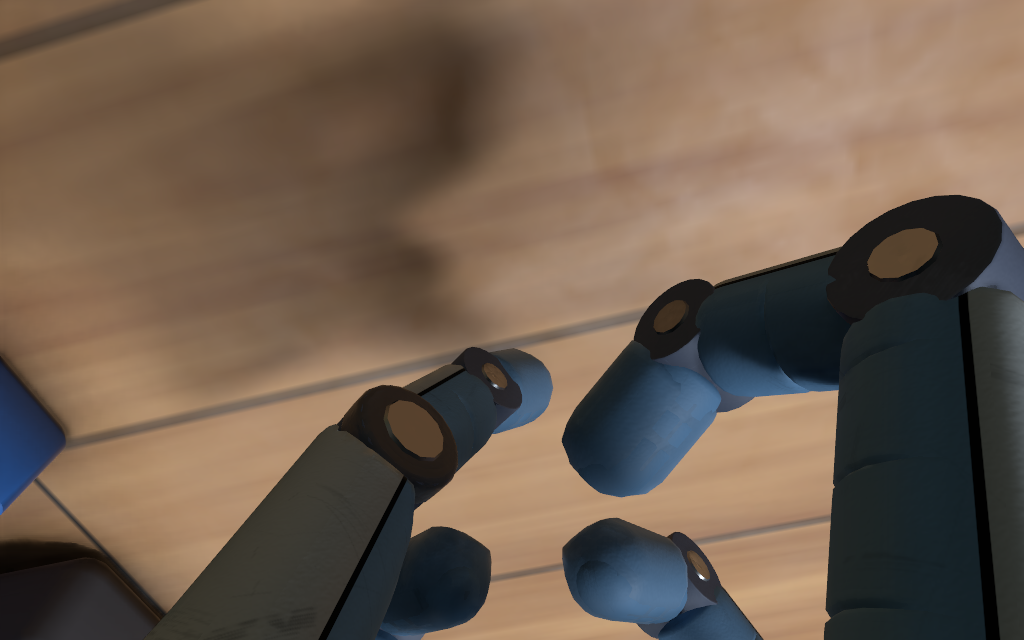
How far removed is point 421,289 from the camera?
179mm

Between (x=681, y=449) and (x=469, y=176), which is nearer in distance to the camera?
(x=681, y=449)

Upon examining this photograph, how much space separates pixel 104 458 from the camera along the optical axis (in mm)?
212

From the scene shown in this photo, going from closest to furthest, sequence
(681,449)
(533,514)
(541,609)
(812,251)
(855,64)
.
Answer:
(681,449), (855,64), (812,251), (533,514), (541,609)

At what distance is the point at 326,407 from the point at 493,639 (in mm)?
158

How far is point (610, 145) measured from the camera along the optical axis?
0.516ft

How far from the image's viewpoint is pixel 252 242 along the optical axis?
0.170 m

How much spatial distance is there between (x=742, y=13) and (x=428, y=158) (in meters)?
0.090

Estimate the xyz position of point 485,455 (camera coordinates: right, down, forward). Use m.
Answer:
(-0.010, 0.052, 0.216)

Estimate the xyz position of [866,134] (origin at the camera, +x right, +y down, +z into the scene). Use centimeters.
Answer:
(10.0, -5.2, 15.7)

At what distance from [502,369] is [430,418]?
0.035 m

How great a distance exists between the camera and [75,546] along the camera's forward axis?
9.33 inches

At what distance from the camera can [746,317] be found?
0.076 m

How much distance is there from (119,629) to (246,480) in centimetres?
9.0

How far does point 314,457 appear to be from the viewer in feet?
0.233

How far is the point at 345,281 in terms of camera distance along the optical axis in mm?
177

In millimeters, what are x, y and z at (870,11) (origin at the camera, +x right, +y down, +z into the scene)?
(91, -78, 142)

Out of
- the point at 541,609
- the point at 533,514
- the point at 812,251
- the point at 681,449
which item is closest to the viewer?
the point at 681,449

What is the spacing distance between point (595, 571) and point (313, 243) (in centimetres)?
12.3

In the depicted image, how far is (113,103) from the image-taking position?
149mm

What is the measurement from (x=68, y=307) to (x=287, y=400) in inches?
2.88

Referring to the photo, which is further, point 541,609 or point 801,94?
point 541,609

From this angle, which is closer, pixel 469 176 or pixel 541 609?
pixel 469 176
